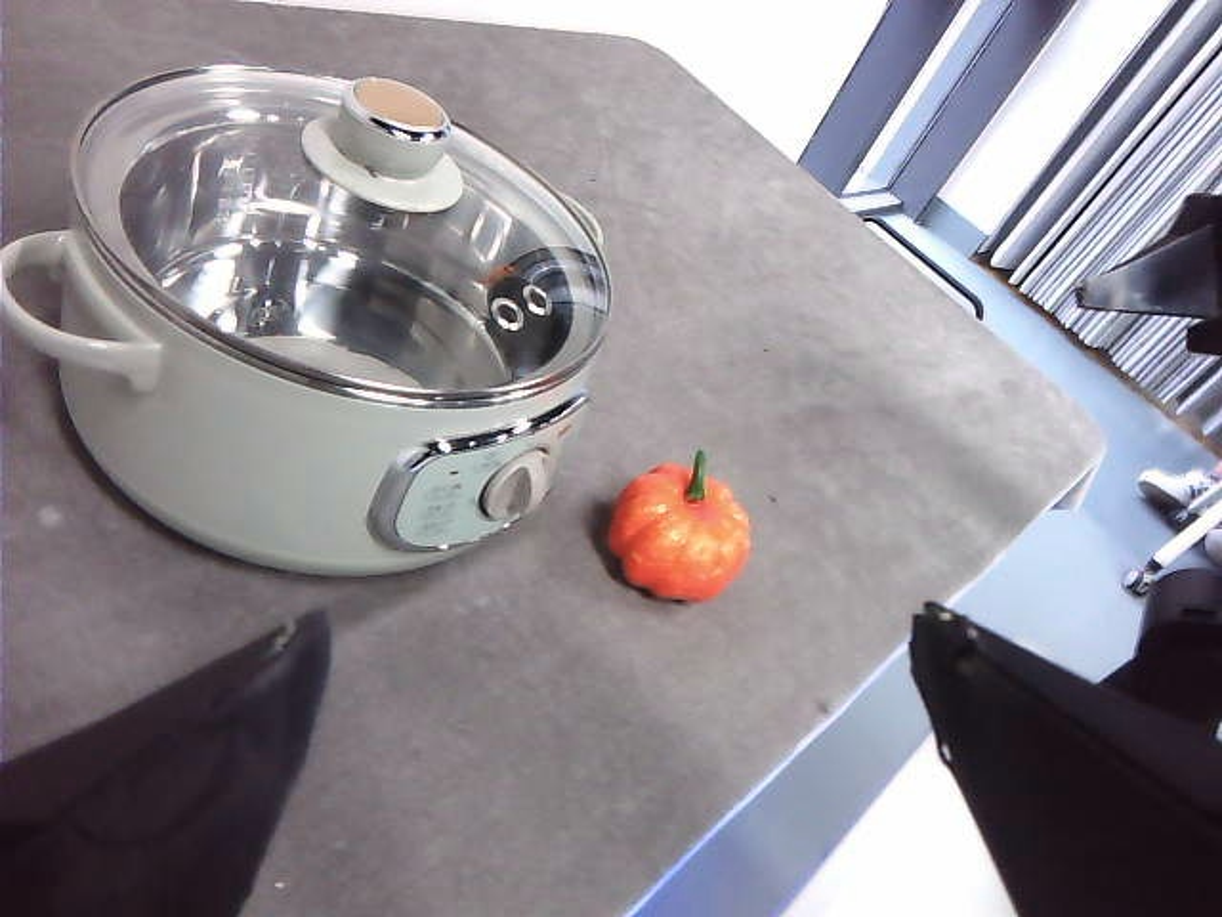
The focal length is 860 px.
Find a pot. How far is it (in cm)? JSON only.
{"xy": [325, 342], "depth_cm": 51.0}
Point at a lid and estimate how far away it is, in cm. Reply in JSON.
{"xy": [371, 285], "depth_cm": 48.5}
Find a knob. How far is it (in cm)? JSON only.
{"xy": [520, 486], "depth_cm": 39.7}
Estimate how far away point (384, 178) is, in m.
0.373
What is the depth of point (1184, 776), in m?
0.082
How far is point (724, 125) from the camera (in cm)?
111.0
